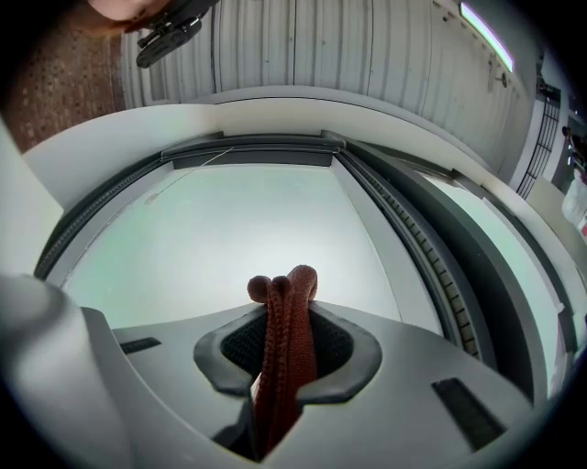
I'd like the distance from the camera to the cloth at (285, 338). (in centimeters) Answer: 6.9
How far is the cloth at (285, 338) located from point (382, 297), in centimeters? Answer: 16.4
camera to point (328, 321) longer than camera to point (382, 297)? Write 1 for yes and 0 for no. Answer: 0
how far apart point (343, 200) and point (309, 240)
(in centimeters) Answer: 18.4
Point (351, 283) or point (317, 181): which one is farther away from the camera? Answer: point (317, 181)
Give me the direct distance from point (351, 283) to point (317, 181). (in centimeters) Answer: 34.1
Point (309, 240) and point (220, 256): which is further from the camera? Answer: point (309, 240)
